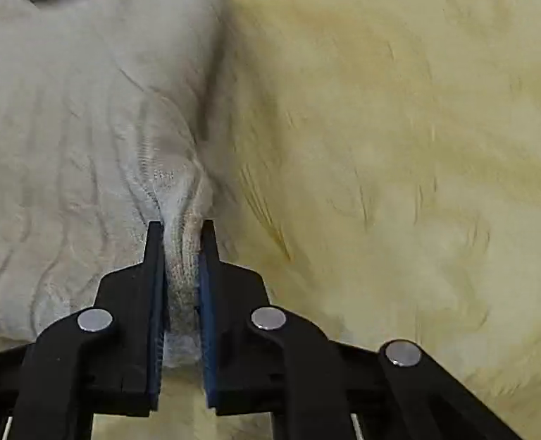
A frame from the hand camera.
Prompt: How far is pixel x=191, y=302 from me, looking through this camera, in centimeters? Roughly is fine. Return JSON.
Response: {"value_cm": 11}

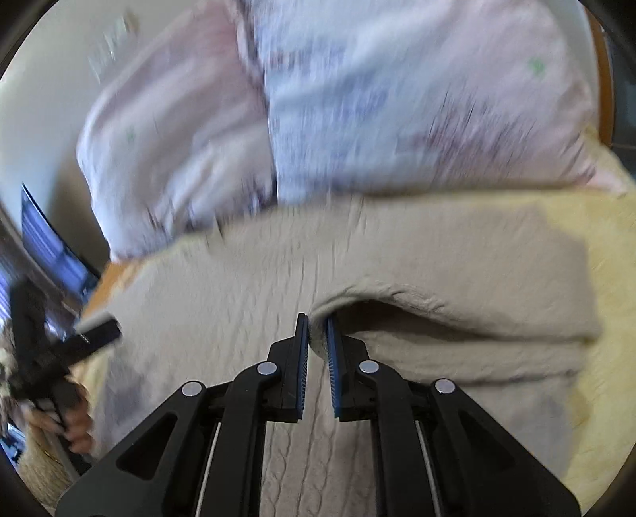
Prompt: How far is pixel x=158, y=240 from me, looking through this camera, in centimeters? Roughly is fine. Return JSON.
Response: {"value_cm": 39}

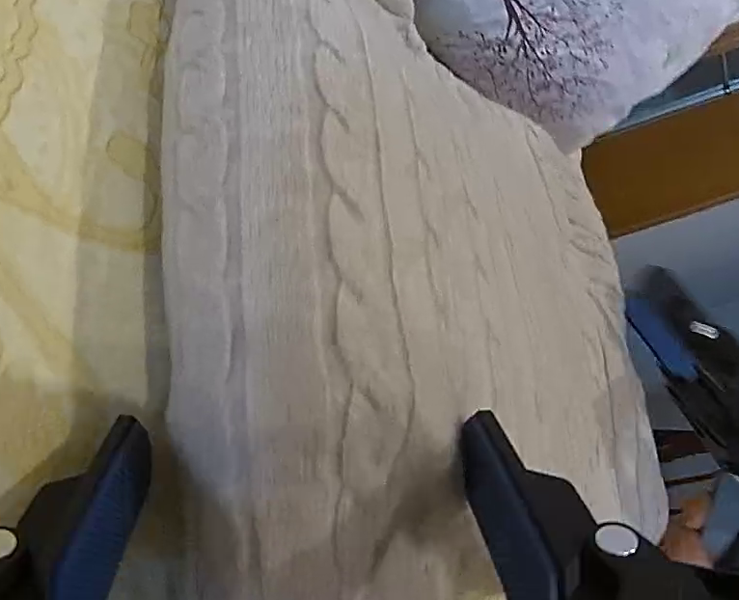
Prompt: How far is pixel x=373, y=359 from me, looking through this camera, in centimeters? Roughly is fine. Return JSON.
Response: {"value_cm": 12}

